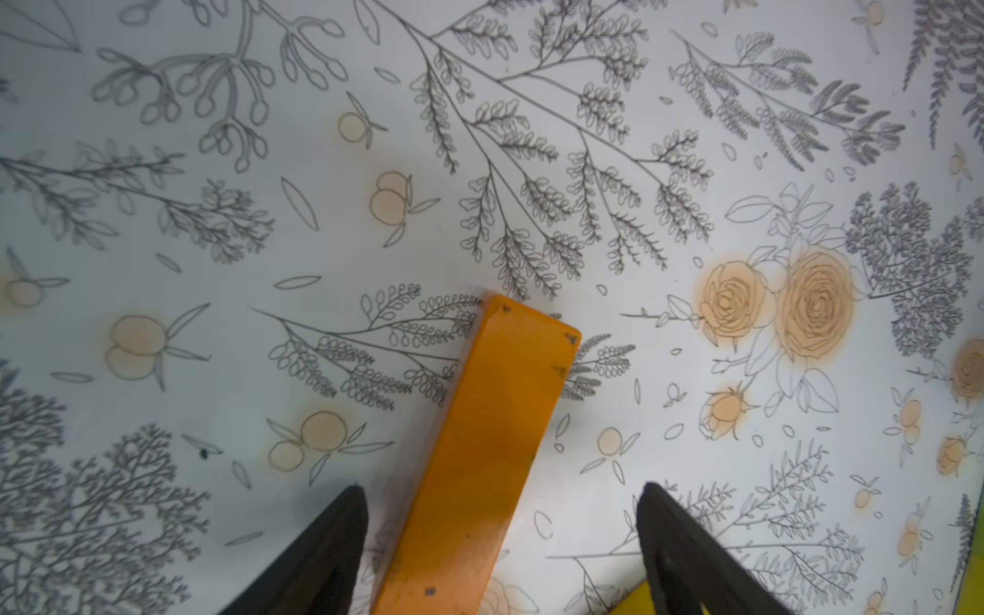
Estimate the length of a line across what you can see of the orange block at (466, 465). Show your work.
Actual span ≈ 2.8 cm
Endpoints: (431, 453), (524, 486)
Span in pixels = √((524 - 431)² + (486 - 453)²) = 99 px
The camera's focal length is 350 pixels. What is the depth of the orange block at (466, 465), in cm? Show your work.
Distance from the camera = focal length × actual span / span in pixels = 350 × 2.8 / 99 = 9.9 cm
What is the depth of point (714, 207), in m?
0.12
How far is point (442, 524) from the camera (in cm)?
9.3
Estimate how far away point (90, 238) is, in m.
0.08
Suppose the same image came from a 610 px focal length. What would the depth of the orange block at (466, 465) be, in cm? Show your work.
Distance from the camera = focal length × actual span / span in pixels = 610 × 2.8 / 99 = 17.3 cm
